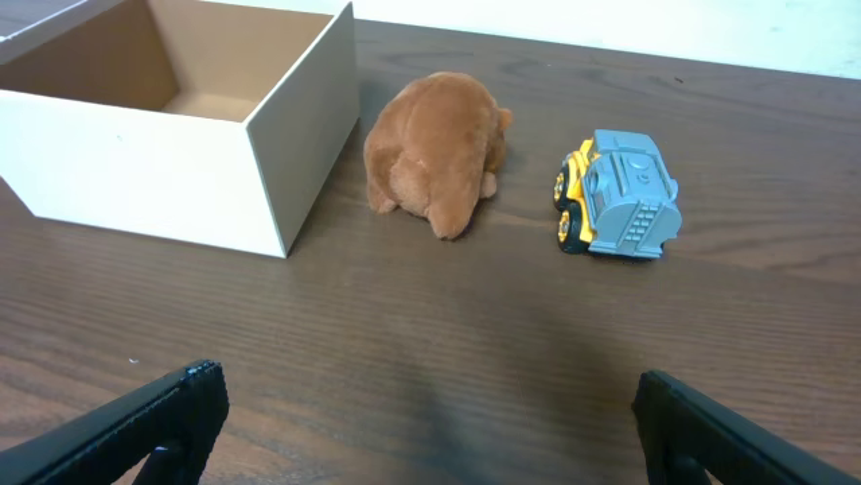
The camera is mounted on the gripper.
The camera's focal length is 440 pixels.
What is the Euclidean distance from the gripper fingertips to the brown plush toy?
a) 28.9 cm
b) 20.2 cm
b) 20.2 cm
